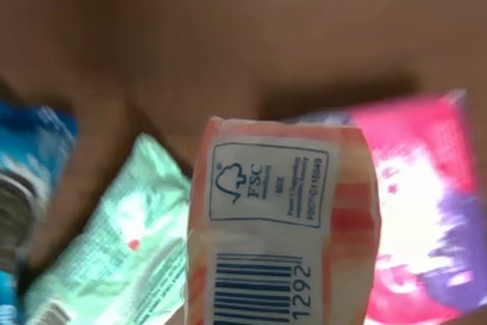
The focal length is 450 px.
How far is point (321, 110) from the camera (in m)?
0.29
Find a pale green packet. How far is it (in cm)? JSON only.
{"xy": [103, 302], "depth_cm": 21.0}
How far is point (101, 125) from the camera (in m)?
0.24
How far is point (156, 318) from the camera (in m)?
0.22
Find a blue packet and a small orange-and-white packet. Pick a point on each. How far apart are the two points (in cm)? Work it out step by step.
Blue packet: at (7, 145), depth: about 20.1 cm
Small orange-and-white packet: at (285, 197), depth: about 6.5 cm
Offset in the image plane: about 12.1 cm
Depth offset = 20.1 - 6.5 = 13.6 cm
Distance = sqrt(offset in the image plane^2 + depth offset^2) = sqrt(12.1^2 + 13.6^2) = 18.2 cm
